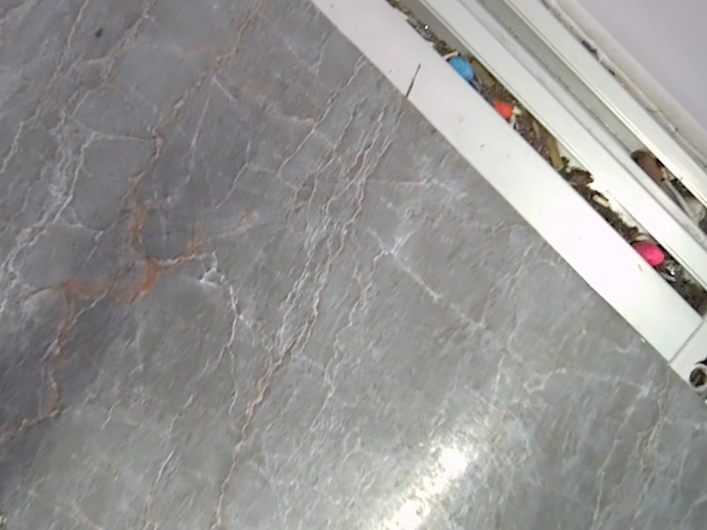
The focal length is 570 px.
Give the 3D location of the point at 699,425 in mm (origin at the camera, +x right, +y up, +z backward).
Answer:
(115, -51, -206)

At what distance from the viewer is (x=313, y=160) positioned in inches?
7.26

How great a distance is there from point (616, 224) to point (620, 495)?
9.0 centimetres

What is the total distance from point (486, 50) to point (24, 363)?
18.6cm

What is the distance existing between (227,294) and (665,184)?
0.169m

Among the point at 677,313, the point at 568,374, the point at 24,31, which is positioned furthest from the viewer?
the point at 677,313

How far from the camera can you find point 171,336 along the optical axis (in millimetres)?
176

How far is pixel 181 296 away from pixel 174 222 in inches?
0.87

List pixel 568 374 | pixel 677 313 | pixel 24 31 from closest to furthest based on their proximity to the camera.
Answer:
pixel 24 31 < pixel 568 374 < pixel 677 313

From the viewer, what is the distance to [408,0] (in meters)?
0.212

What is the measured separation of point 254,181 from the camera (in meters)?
0.181

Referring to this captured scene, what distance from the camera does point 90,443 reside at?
0.171 meters

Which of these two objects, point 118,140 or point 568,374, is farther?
point 568,374

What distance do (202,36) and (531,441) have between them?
6.43 inches

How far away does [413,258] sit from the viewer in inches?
7.46

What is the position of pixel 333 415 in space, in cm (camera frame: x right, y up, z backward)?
(-0.7, -4.6, -18.5)

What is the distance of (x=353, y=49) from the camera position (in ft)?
0.613

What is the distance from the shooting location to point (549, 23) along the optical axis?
0.211m

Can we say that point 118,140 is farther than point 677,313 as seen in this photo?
No

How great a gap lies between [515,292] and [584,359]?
32 mm

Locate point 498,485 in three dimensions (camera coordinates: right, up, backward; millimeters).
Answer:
(47, -68, -194)

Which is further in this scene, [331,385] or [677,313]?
[677,313]

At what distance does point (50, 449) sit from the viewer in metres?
0.169
